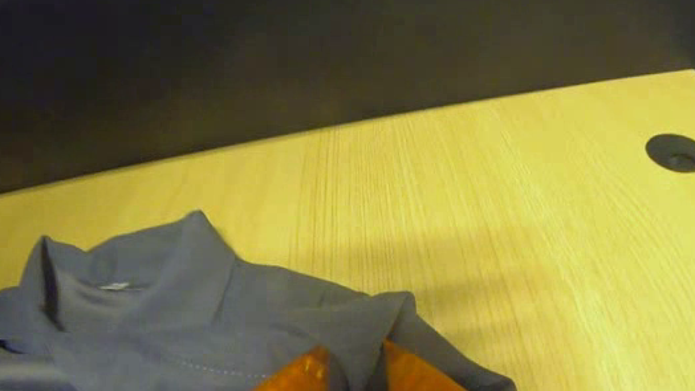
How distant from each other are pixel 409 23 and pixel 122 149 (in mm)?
318

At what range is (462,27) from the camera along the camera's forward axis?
315 millimetres

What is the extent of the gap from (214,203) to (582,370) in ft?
1.042

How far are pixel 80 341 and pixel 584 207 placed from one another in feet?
1.220

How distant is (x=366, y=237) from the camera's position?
0.301m

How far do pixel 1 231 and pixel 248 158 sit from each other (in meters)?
0.345

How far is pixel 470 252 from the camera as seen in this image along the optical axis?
0.269 m

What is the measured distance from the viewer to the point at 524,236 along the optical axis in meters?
0.267

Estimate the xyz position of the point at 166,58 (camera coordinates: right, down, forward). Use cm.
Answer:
(-15.0, -12.5, 31.2)

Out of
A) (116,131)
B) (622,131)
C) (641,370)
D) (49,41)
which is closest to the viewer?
(641,370)

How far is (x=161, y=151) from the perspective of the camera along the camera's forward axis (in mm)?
414

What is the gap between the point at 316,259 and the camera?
0.296 m

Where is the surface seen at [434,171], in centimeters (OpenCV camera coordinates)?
(7.0, -2.1, 33.8)

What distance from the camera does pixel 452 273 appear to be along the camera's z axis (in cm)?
25.9

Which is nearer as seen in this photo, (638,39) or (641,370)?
(641,370)

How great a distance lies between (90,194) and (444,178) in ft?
1.224

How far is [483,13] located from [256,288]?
11.50 inches

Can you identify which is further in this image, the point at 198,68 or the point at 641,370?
the point at 198,68

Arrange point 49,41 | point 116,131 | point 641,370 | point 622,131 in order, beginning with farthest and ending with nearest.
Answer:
1. point 116,131
2. point 622,131
3. point 49,41
4. point 641,370

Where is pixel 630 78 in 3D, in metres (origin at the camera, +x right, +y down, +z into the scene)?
(0.313, -0.139, 0.378)

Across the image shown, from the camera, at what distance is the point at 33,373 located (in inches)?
8.21

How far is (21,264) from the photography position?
347mm

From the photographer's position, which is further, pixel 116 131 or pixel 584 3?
pixel 116 131
